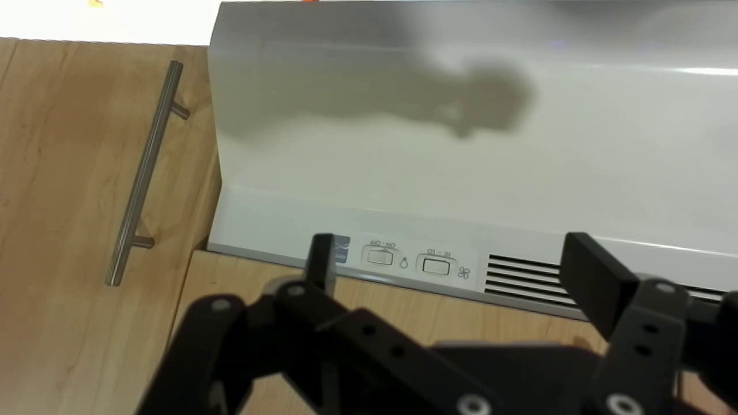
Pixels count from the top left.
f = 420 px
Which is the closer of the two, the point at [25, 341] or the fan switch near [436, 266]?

The fan switch near [436, 266].

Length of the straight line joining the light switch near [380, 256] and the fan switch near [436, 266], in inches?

1.8 in.

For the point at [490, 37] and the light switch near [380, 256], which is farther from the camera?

The light switch near [380, 256].

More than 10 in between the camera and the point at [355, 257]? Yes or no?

Yes.

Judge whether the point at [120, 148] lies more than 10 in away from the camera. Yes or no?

Yes.

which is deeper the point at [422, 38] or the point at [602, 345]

The point at [602, 345].

